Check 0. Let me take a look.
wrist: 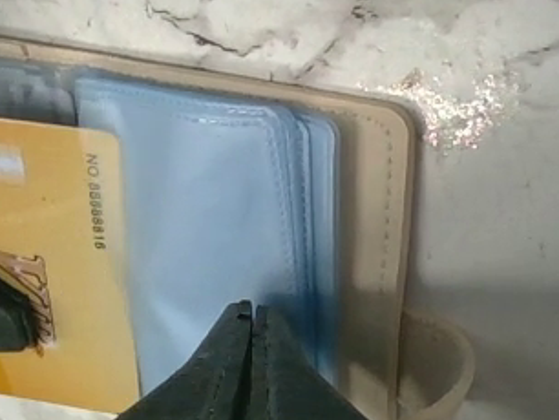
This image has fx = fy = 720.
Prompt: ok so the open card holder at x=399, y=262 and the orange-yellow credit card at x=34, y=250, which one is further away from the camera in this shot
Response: The orange-yellow credit card.

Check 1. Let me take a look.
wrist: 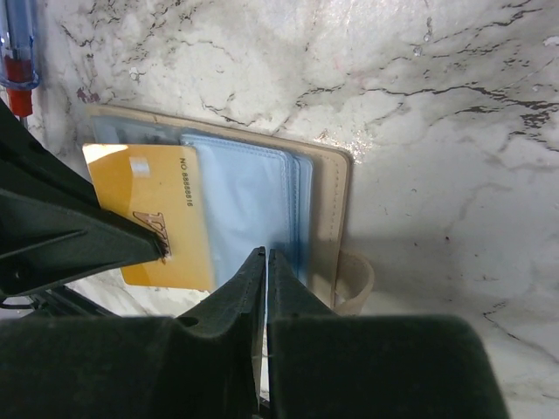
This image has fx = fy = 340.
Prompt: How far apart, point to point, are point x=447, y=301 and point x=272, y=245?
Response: 7.2 centimetres.

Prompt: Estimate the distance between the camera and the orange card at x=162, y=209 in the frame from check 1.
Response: 16.9 centimetres.

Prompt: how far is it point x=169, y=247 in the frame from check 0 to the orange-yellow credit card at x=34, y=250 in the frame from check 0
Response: 3.9 centimetres.

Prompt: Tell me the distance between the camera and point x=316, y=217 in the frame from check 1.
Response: 13.8 centimetres.

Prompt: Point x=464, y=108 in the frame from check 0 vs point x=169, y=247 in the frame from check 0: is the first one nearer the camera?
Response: Yes.

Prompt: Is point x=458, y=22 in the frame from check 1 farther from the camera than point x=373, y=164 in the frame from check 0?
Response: No.

